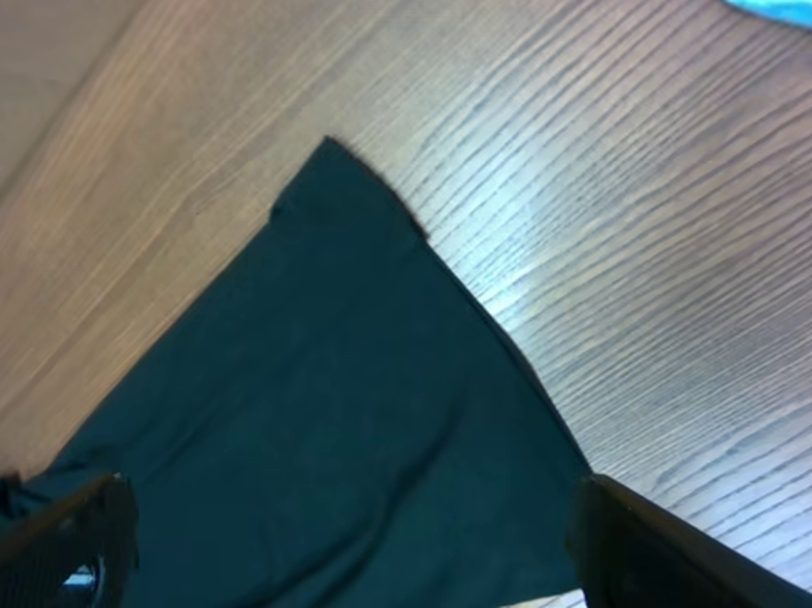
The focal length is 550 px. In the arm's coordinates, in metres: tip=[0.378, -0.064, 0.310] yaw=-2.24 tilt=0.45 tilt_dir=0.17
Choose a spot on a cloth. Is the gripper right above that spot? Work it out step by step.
Cloth: at (331, 432)
Where the gripper would land: (505, 296)
Error right in the image ≈ -0.134 m
Error up in the image ≈ -0.120 m
Image right, in the arm's axes = (cos(yaw), sin(yaw)) = (cos(-2.24), sin(-2.24)) = (-0.620, -0.784)
Image up, in the arm's axes = (-sin(yaw), cos(yaw)) = (0.784, -0.620)
Move = error right * image right + error up * image up = -0.134 * (-0.620, -0.784) + (-0.120) * (0.784, -0.620) = (-0.011, 0.179) m
Goal = tip + move = (0.378, -0.064) + (-0.011, 0.179) = (0.367, 0.115) m
Distance to move = sqrt((-0.011)^2 + 0.179^2) = 0.179 m
Lined up (within 0.02 m)? 0.179 >= 0.02, so no
